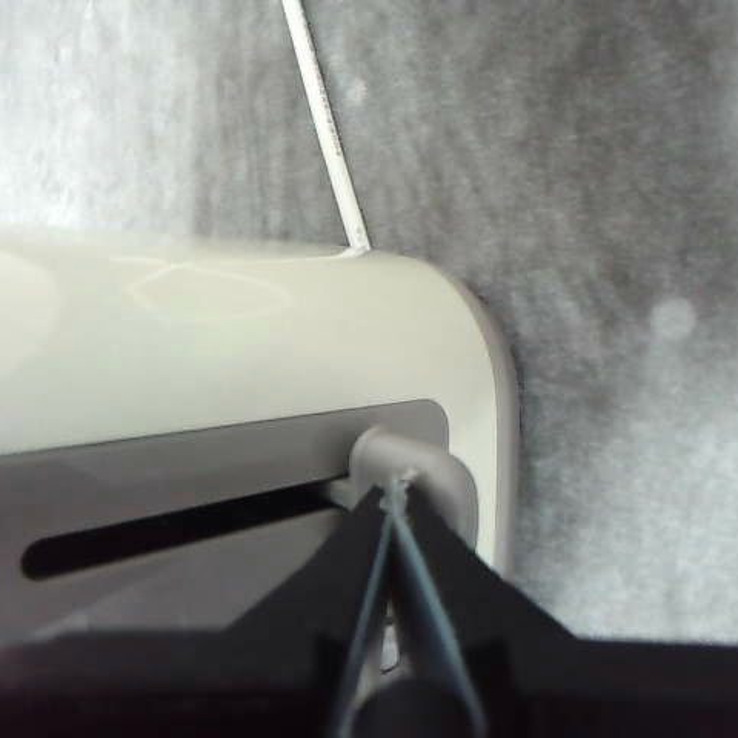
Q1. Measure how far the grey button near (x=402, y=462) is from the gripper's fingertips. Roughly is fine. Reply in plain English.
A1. The grey button near (x=402, y=462) is located 0.02 metres from the end effector's fingertips.

